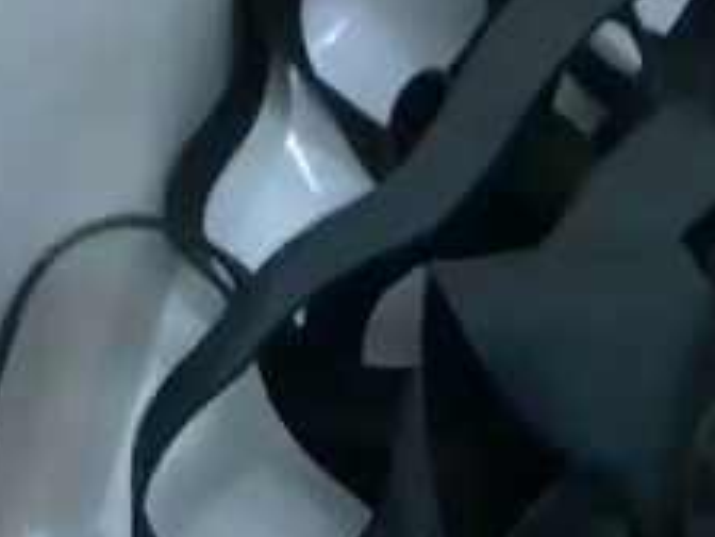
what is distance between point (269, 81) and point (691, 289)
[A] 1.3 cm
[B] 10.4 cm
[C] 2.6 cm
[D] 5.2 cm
B
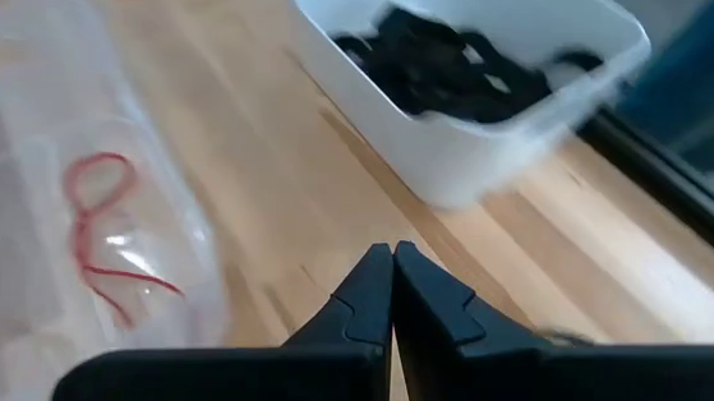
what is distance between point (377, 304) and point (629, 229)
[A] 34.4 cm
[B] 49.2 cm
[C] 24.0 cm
C
